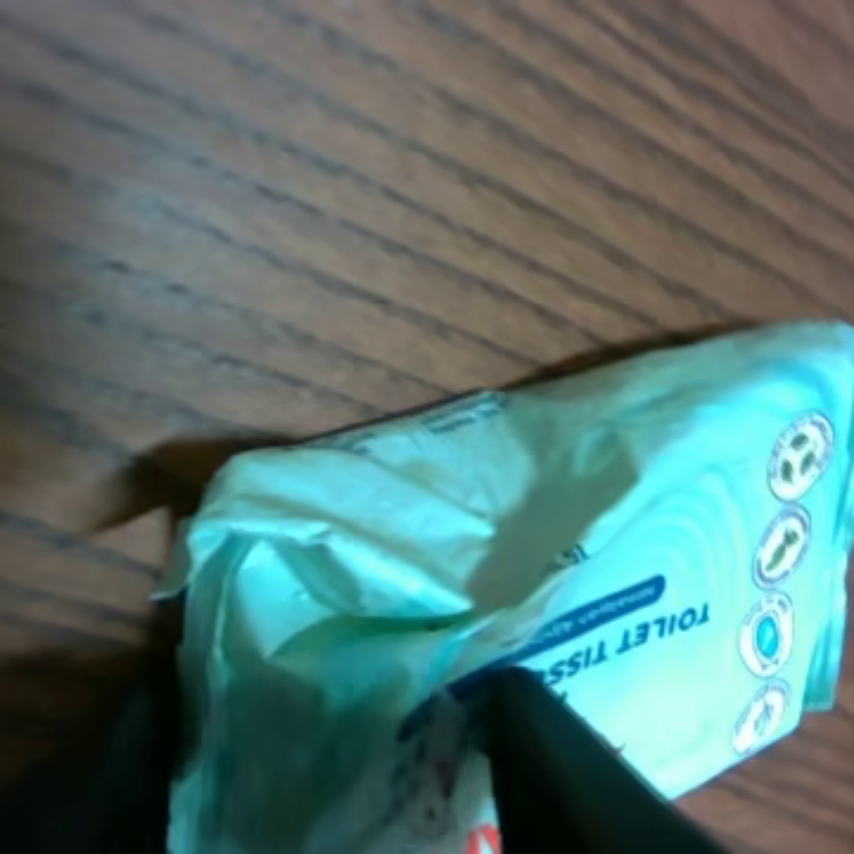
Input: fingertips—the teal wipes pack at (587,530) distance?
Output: I estimate 3.8 centimeters.
